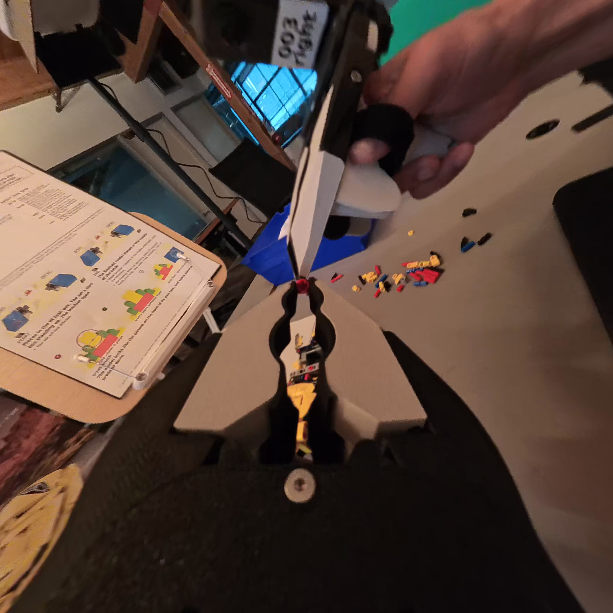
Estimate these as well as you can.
(1) Measured from the camera, is the surface at 153,430 farther than the surface at 126,302?
Solution: no
(2) Estimate depth: the surface at 163,73. In inches, please. Leave out the unit.
Solution: 171.4
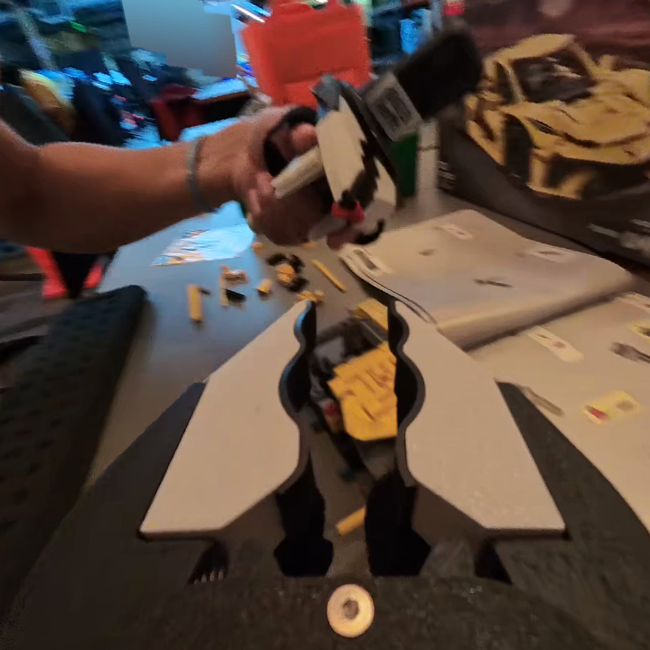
(3) Measured from the camera, is the surface at 550,337 farther than the surface at 1,384?
Solution: no
(4) Estimate depth: the surface at 458,313. In inches, please. Leave out the unit.
Solution: 12.3
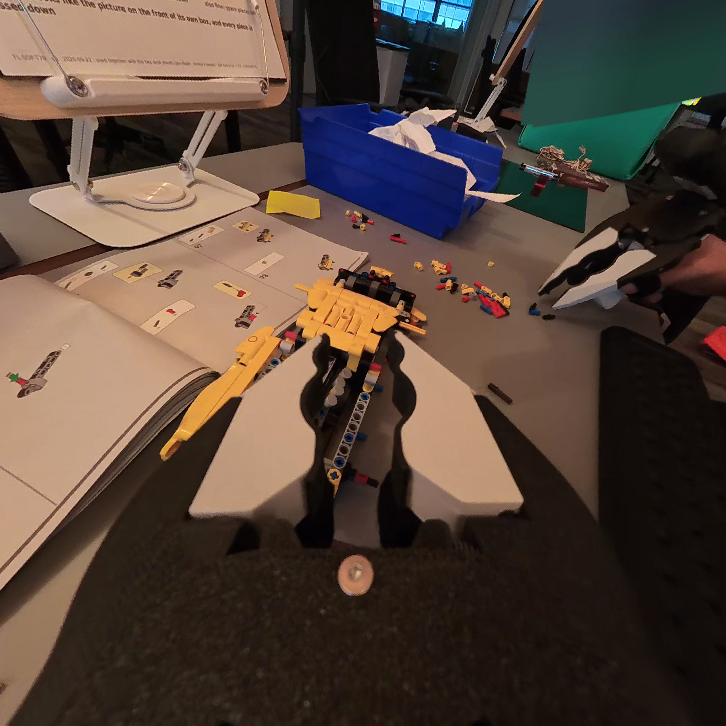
(5) Measured from the camera, is the surface at 215,461 farther than the surface at 587,177?
Solution: no
(6) Estimate depth: the surface at 131,697. In inches, please. Leave out the unit.
Solution: 1.5
